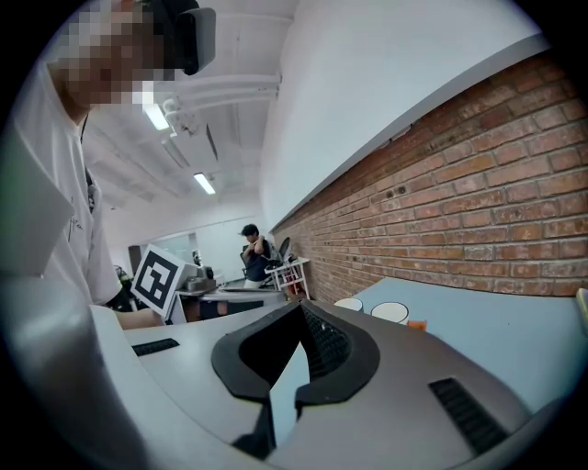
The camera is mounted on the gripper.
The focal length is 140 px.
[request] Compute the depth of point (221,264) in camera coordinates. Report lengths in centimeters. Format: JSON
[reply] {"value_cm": 394.7}
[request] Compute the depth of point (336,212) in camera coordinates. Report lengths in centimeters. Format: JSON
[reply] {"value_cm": 103.6}
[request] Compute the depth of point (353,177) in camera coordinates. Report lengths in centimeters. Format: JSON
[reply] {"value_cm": 78.2}
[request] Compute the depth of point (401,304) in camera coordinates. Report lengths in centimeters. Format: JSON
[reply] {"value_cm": 23.8}
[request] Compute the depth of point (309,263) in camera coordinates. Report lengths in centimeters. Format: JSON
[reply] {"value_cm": 187.0}
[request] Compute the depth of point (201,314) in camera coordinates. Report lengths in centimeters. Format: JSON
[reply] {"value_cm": 12.9}
